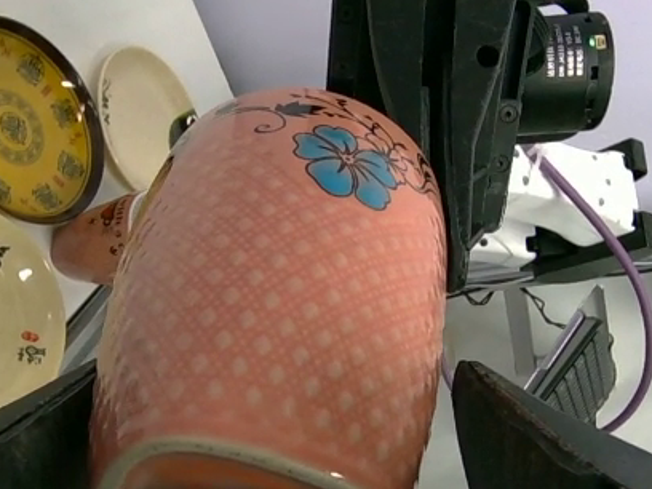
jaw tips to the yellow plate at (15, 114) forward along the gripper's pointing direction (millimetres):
313
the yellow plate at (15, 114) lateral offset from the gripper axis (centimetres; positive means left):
21.9
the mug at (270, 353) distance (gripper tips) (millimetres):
53
